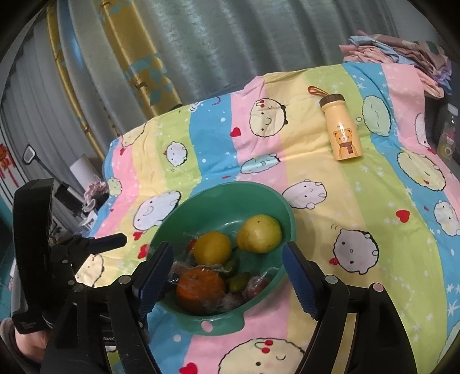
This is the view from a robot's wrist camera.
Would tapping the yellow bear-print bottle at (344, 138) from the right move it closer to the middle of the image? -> yes
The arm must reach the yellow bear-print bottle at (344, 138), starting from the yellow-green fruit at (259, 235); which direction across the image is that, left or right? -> right
